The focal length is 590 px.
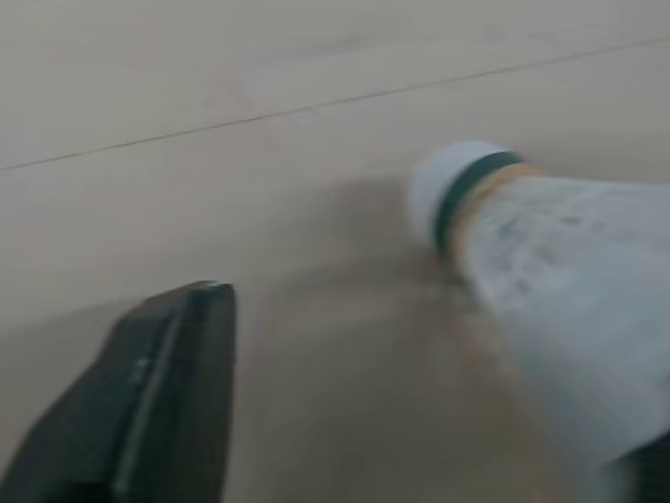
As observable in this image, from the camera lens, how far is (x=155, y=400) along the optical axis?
64 millimetres

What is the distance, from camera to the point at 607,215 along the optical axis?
0.324ft

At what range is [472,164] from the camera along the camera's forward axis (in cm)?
12.5

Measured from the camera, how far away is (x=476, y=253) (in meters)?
0.111

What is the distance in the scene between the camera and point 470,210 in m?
0.117

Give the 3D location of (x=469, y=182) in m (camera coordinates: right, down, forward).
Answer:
(0.027, -0.014, 0.120)

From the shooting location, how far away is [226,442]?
3.10 inches

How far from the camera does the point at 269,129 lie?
0.578ft

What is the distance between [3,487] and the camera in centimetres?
6.0

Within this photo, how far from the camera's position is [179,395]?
6.7 cm
